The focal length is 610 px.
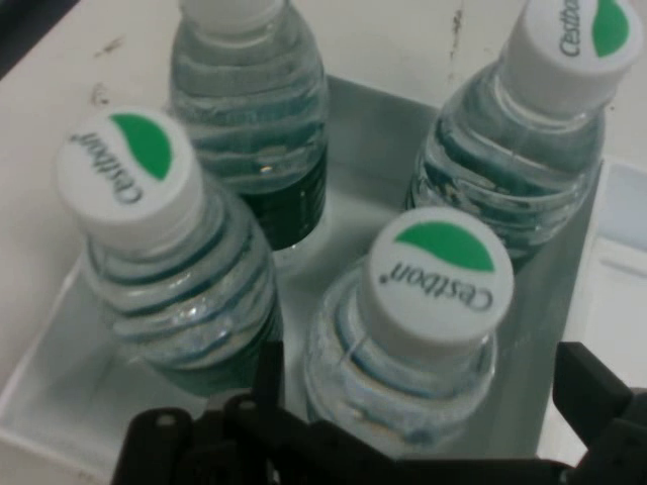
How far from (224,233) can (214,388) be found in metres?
0.098

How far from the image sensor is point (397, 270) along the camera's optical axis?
0.132 metres

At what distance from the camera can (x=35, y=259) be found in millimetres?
325

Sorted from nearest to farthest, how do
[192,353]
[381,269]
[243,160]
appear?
[381,269], [192,353], [243,160]

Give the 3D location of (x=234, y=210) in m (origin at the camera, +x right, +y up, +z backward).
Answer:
(-0.027, 0.009, -0.180)

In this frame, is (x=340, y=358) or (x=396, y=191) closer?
(x=340, y=358)

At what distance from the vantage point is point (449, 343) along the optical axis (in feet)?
0.421

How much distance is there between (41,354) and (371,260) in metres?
0.162

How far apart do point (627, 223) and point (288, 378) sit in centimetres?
18.1

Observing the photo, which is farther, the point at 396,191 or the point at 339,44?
the point at 339,44

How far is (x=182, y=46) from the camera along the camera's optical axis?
19.2 centimetres

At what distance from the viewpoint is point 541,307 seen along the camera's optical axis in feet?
0.911

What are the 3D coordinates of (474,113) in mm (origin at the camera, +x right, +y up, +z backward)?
(46, 39, -186)

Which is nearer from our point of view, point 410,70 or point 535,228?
point 535,228

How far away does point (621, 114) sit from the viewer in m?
0.364

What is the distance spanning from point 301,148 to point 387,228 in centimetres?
9.9

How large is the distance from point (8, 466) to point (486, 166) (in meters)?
0.254

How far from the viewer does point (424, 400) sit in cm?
15.7

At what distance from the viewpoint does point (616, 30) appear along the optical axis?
15.3 cm

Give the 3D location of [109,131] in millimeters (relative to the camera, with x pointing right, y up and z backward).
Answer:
(-50, 26, -144)

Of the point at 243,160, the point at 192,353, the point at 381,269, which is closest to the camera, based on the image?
the point at 381,269

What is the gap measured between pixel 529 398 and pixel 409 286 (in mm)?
147

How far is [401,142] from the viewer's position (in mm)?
309
